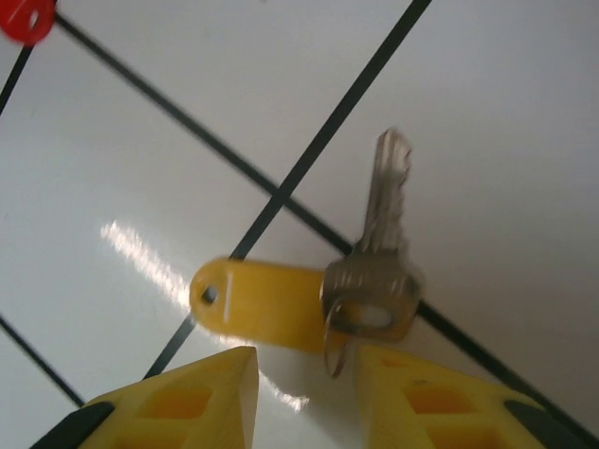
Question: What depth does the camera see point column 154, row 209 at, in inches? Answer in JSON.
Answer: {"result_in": 4.5}

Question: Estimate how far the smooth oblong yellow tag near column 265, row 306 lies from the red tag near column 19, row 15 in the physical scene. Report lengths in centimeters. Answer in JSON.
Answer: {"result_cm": 12.2}

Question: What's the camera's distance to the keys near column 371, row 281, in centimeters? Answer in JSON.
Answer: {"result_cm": 9.7}

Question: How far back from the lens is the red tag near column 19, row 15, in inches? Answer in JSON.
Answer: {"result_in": 4.7}

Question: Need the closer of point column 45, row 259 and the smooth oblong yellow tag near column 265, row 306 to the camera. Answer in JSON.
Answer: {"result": "smooth oblong yellow tag near column 265, row 306"}

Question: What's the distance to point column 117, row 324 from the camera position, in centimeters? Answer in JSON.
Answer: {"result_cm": 12.1}

